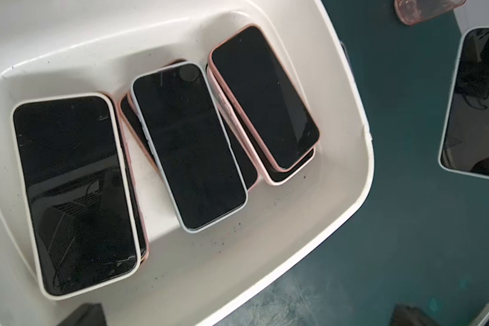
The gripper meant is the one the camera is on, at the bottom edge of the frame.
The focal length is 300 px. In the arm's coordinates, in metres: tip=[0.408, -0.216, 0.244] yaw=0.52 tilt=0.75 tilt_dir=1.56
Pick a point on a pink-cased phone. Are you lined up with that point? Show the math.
Pink-cased phone: at (219, 80)
Spot straight below the gripper: (151, 244)
Offset right in the picture ≈ 0.057 m
Offset up in the picture ≈ 0.155 m
Picture right, in the arm's axes = (cos(yaw), sin(yaw)) = (cos(0.52), sin(0.52)) = (0.868, 0.497)
Picture up, in the arm's axes = (-sin(yaw), cos(yaw)) = (-0.497, 0.868)
Move = offset right · picture right + offset up · picture up = 0.057 · (0.868, 0.497) + 0.155 · (-0.497, 0.868) = (-0.028, 0.163) m
Target = tip + move = (0.408, -0.216) + (-0.028, 0.163) = (0.380, -0.053) m
Length of the move = √((-0.028)² + 0.163²) = 0.165 m
Lined up (within 0.02 m)? 0.165 ≥ 0.02, so no
